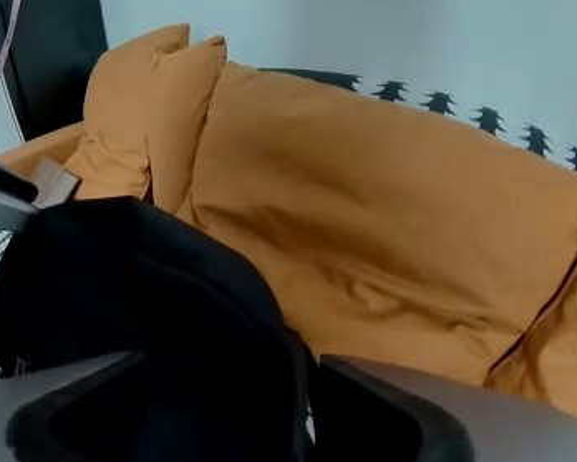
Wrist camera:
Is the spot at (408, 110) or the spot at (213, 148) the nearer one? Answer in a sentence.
The spot at (408, 110) and the spot at (213, 148) differ in depth, and the closer of them is the spot at (408, 110).

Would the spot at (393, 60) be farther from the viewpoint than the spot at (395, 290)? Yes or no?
Yes

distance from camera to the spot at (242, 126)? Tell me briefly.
The depth of the spot at (242, 126) is 11.5 inches.

